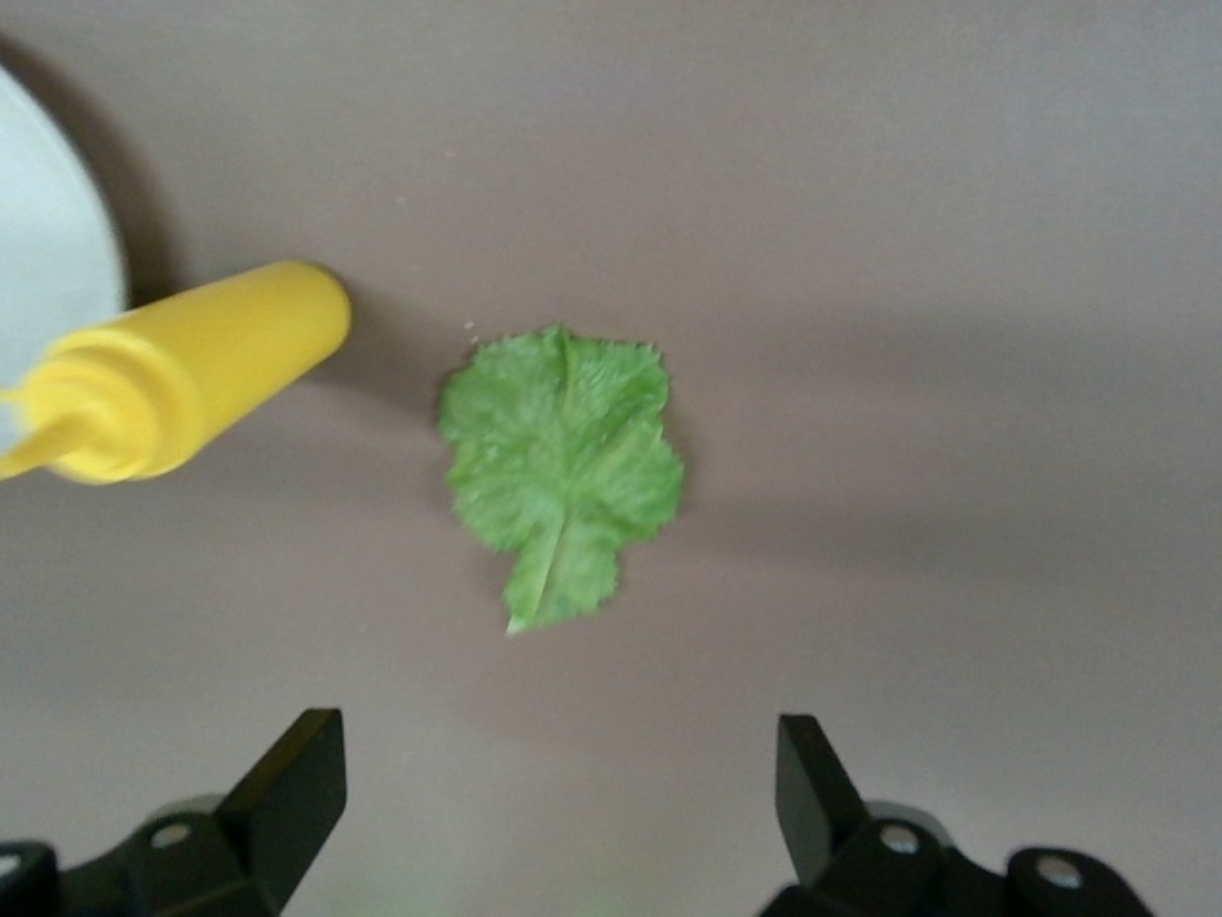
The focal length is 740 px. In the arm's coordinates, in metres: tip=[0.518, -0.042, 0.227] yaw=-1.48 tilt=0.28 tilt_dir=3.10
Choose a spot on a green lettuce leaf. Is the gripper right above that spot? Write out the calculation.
Green lettuce leaf: at (560, 465)
Going straight down, the gripper lands at: (602, 429)
Offset right in the picture ≈ -0.021 m
Offset up in the picture ≈ -0.017 m
Picture right, in the arm's axes = (cos(yaw), sin(yaw)) = (cos(-1.48), sin(-1.48)) = (0.091, -0.996)
Picture up, in the arm's axes = (-sin(yaw), cos(yaw)) = (0.996, 0.091)
Move = offset right × picture right + offset up × picture up = -0.021 × (0.091, -0.996) + (-0.017) × (0.996, 0.091) = (-0.019, 0.019) m
Goal = tip + move = (0.518, -0.042) + (-0.019, 0.019) = (0.499, -0.023) m
Length of the move = √((-0.019)² + 0.019²) = 0.027 m
Lined up (within 0.02 m)? 0.027 ≥ 0.02, so no
